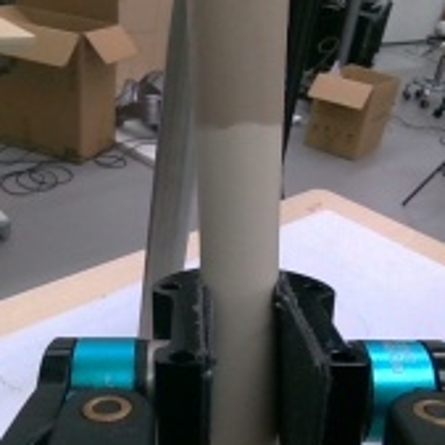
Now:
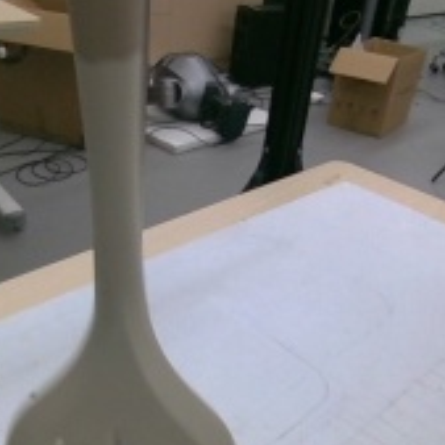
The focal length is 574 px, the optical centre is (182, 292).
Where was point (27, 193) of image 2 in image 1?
[12, 202]
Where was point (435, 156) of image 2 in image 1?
[406, 181]
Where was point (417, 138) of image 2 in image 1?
[389, 162]
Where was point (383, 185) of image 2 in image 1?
[360, 214]
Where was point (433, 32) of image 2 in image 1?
[406, 60]
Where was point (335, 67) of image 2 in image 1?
[314, 91]
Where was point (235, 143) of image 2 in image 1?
hidden
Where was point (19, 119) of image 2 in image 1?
[4, 129]
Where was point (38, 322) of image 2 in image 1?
[53, 334]
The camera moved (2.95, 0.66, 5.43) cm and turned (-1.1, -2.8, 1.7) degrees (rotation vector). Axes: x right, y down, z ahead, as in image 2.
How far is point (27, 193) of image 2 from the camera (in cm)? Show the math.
In image 1: (12, 202)
Lens distortion: small
With the camera's turn undone = (12, 202) rotated by (1.1, 2.8, -1.7) degrees = (39, 197)
Disparity in x = 39 - 27 = 12 px
Pixels from centre = 39 - 182 = -143 px
Depth = (focal length * move right - pixels from centre * move ahead) / disparity = (574 * 2.95 - (-143) * 5.43) / 12 = (1693.3 - (-776.49)) / 12 = 2469.79 / 12 = 205.8 cm
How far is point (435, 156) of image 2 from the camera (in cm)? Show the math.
In image 1: (406, 181)
Lens distortion: small
With the camera's turn undone = (406, 181) rotated by (1.1, 2.8, -1.7) degrees = (436, 160)
Disparity in y = 160 - 156 = 4 px, too small to triangulate
Depth by eye ~ 268.7 cm
